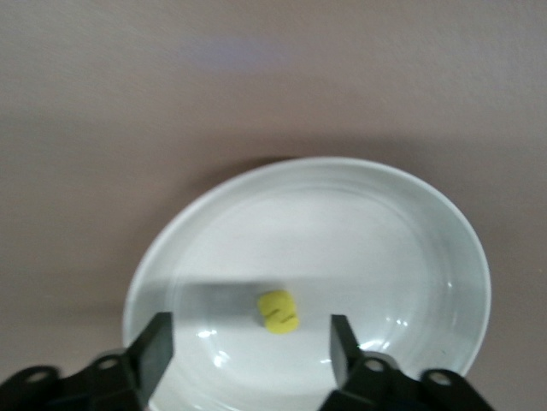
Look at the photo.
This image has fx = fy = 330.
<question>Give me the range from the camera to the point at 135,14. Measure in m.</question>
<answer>Approximately 0.145 metres.</answer>
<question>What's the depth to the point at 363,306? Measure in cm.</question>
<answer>Roughly 19.7 centimetres from the viewpoint.</answer>
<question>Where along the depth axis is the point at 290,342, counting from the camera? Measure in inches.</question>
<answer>The camera is 7.9 inches from the point at 290,342.</answer>
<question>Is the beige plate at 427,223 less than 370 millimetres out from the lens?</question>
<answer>Yes.</answer>
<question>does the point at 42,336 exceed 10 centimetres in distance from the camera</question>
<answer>Yes.</answer>
